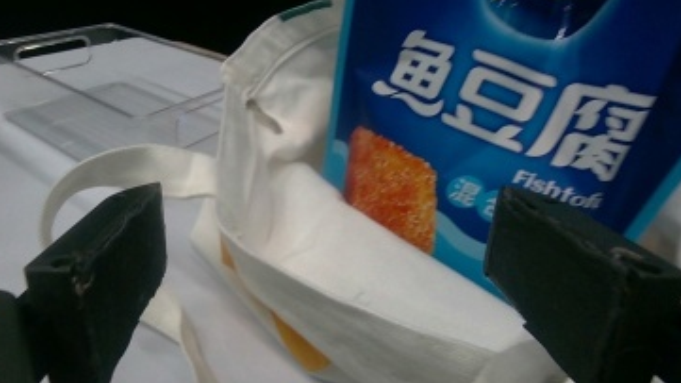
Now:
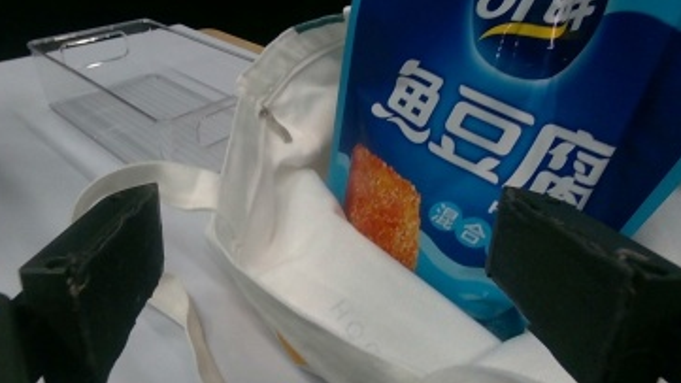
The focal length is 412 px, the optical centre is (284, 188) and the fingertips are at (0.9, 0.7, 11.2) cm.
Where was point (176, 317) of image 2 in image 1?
[166, 330]
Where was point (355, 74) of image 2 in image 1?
[353, 53]
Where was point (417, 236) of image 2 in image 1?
[434, 218]
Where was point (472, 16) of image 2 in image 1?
out of view
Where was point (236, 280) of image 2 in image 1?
[242, 274]
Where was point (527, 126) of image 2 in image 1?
[548, 89]
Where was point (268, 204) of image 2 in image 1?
[265, 196]
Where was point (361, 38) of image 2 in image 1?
[359, 14]
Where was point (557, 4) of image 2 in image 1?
out of view
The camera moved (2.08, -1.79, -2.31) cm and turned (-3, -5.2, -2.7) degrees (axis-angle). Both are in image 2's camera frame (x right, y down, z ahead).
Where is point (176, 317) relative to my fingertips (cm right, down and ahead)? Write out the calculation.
Match in image 1: (166, 330)
Lens distortion: small
Without the rotation = (166, 330) rotated by (3, 5.2, 2.7) degrees = (201, 299)
Shift in x = 201 − 176 = 25 px
Pixels from centre = 201 − 284 = -83 px
Depth = (focal length × move right − pixels from centre × move ahead) / shift = (412 × 2.08 − (-83) × (-2.31)) / 25 = (856.96 − 191.73) / 25 = 665.23 / 25 = 26.6 cm
Right of the camera = (x − centre x) × depth / focal length = (176 − 284) × 26.6 / 412 = -7.0 cm
Down from the camera = (y − centre y) × depth / focal length = (317 − 188) × 26.6 / 412 = 8.3 cm
Offset = (right, down, depth) − fingertips = (-7.0, 8.3, 26.6) − (0.9, 0.7, 11.2) = (-7.9, 7.6, 15.4) cm
If I closed now, would that point be between the fingertips? no
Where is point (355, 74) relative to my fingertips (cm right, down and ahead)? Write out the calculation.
Match in image 1: (353, 53)
Lens distortion: small
Without the rotation = (353, 53) rotated by (3, 5.2, 2.7) degrees = (401, 30)
Shift in x = 401 − 355 = 46 px
Pixels from centre = 401 − 284 = 117 px
Depth = (focal length × move right − pixels from centre × move ahead) / shift = (412 × 2.08 − 117 × (-2.31)) / 46 = (856.96 − (-270.27)) / 46 = 1127.23 / 46 = 24.5 cm
Right of the camera = (x − centre x) × depth / focal length = (355 − 284) × 24.5 / 412 = 4.2 cm
Down from the camera = (y − centre y) × depth / focal length = (74 − 188) × 24.5 / 412 = -6.8 cm
Offset = (right, down, depth) − fingertips = (4.2, -6.8, 24.5) − (0.9, 0.7, 11.2) = (3.3, -7.5, 13.3) cm
If I closed now, would that point be between the fingertips? no
